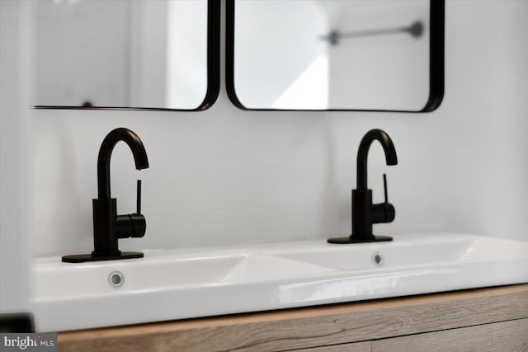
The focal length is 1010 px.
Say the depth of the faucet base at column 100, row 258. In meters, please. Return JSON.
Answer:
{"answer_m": 1.912}
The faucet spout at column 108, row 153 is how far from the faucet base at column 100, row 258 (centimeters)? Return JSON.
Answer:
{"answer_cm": 19.9}
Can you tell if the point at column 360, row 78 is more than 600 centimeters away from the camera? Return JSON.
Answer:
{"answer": false}
